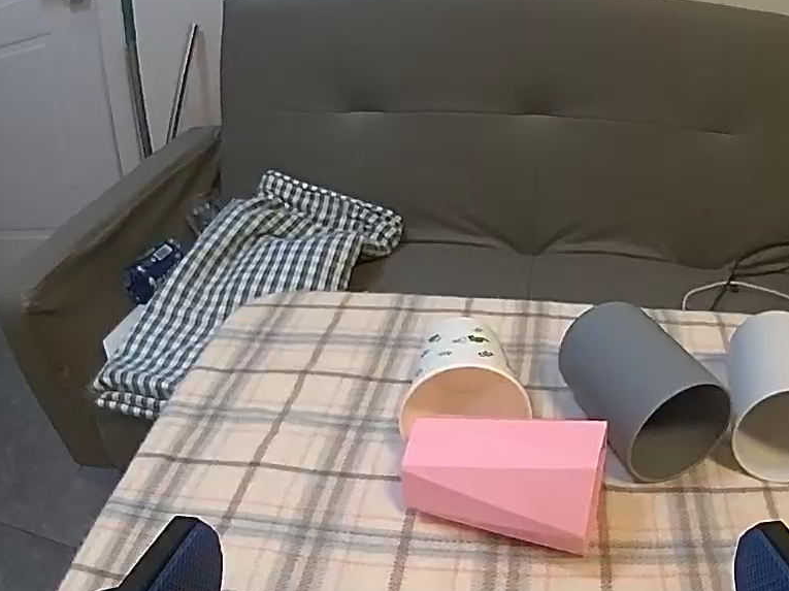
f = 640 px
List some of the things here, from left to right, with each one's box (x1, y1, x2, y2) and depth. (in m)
checkered cloth: [92, 170, 402, 420]; 0.942 m
white cylindrical cup: [399, 317, 532, 438]; 0.329 m
dark gray cylindrical cup: [558, 302, 730, 482]; 0.385 m

